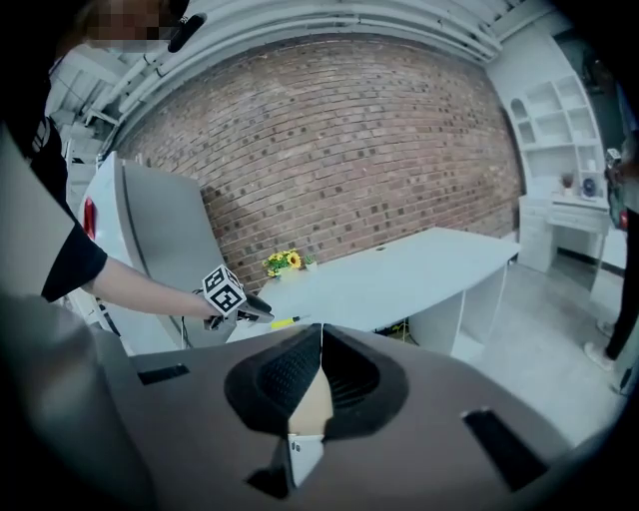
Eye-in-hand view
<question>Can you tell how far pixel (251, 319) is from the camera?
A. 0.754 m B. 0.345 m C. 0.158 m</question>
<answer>B</answer>
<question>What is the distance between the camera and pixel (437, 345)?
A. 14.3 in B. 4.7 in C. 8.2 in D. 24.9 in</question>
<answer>D</answer>
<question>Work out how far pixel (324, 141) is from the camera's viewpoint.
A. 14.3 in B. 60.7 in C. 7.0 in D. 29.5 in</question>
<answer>D</answer>
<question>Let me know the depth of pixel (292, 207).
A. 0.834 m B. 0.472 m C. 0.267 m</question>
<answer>A</answer>
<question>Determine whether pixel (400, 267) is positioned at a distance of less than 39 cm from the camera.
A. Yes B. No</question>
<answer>B</answer>
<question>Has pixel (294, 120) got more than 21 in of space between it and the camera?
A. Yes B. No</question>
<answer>A</answer>
